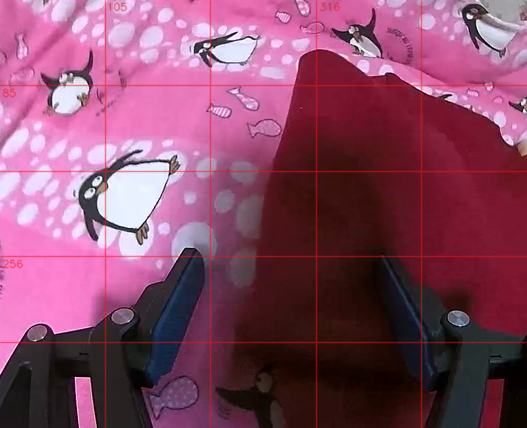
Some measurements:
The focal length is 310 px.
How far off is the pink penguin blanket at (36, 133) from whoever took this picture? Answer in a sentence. It's about 15.8 centimetres away.
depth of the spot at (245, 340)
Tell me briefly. 11.0 centimetres.
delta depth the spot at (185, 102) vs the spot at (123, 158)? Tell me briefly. 2.4 centimetres farther.
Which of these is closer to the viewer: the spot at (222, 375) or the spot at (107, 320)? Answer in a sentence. That's the spot at (107, 320).
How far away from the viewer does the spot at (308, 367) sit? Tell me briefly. Estimated at 10.2 centimetres.
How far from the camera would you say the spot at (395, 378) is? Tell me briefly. 9.5 centimetres or so.
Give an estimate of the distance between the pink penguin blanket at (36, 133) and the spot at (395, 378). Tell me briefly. Best guess: 23.0 centimetres.
